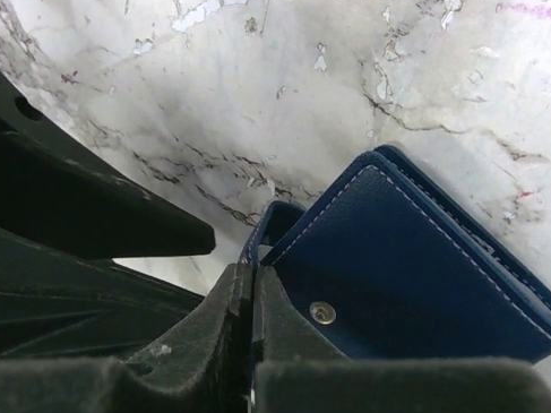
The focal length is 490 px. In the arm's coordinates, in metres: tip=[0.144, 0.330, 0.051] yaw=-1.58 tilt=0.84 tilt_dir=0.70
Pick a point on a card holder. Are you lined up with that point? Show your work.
Card holder: at (384, 258)
Where the gripper would land if lowered straight down: (320, 241)
Error right in the picture ≈ 0.035 m
Error up in the picture ≈ 0.008 m, after correcting for the viewing angle (in raw pixels, the point is below the landing spot)
Picture right, in the arm's axes = (cos(yaw), sin(yaw)) = (cos(-1.58), sin(-1.58)) = (-0.009, -1.000)
Picture up, in the arm's axes = (-sin(yaw), cos(yaw)) = (1.000, -0.009)
Move = error right × picture right + error up × picture up = 0.035 × (-0.009, -1.000) + 0.008 × (1.000, -0.009) = (0.008, -0.035) m
New position = tip + move = (0.144, 0.330) + (0.008, -0.035) = (0.152, 0.295) m
Length of the move = √(0.008² + (-0.035)²) = 0.036 m
Lined up (within 0.02 m)? 0.036 ≥ 0.02, so no
